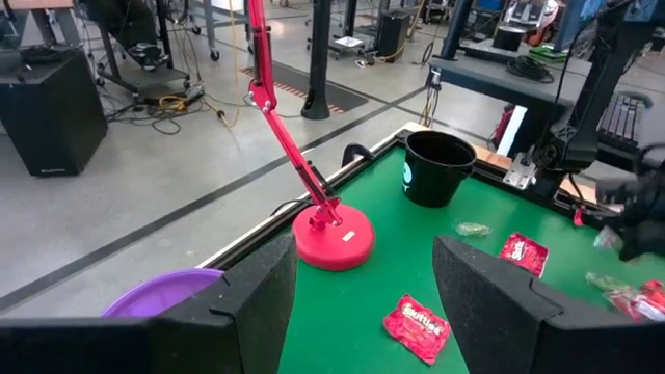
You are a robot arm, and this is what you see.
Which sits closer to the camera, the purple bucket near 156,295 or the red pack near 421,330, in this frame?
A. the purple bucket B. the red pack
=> A
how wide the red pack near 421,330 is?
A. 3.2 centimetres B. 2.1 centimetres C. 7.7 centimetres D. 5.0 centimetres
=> C
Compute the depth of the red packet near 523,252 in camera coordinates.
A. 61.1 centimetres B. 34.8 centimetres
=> A
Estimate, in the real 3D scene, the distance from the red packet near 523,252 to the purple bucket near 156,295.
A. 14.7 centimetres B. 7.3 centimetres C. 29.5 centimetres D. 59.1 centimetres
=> D
